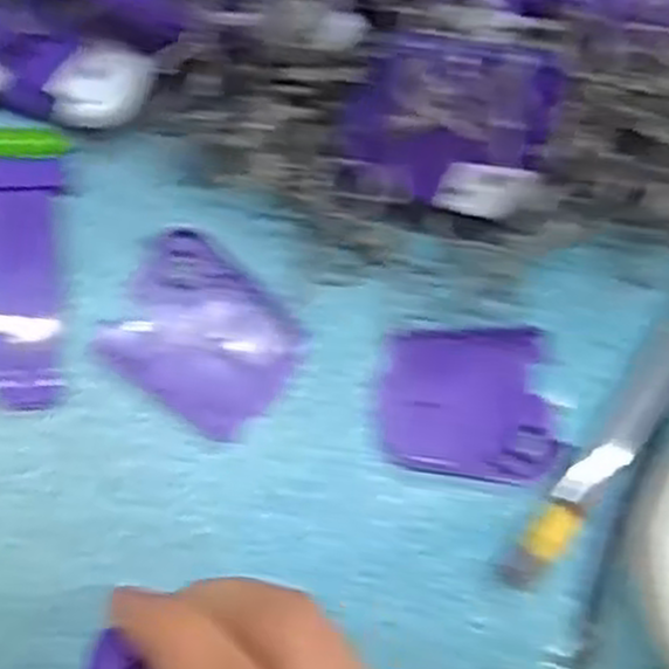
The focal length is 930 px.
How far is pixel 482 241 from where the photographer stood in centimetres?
32.1

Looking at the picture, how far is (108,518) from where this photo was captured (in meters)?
0.291

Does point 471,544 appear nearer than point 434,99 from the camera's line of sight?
No

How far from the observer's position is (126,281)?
30.2cm

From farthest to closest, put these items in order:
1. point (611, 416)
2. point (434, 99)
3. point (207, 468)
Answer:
1. point (611, 416)
2. point (207, 468)
3. point (434, 99)

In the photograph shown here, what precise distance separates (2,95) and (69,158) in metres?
0.029

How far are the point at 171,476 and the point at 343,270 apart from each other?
0.297ft

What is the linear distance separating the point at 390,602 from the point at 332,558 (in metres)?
0.024

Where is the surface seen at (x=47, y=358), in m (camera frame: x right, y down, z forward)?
(-0.093, 0.008, 0.291)

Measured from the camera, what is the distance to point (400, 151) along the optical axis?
284 mm

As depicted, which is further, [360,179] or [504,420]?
[504,420]

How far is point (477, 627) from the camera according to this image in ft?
1.035

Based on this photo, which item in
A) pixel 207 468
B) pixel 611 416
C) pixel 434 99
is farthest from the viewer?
pixel 611 416

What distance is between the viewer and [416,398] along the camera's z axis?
1.071ft

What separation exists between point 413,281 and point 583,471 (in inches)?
3.37

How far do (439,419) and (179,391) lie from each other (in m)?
0.090

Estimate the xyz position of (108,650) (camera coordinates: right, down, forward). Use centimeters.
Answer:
(-5.2, 7.4, 20.8)

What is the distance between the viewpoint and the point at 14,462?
0.932ft

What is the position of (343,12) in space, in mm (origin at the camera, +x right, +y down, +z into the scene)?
(2, -97, 288)

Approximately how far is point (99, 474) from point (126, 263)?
7.0 cm

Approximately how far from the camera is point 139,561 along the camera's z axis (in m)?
0.291

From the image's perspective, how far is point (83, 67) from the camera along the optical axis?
0.923 ft

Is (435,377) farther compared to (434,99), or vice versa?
(435,377)
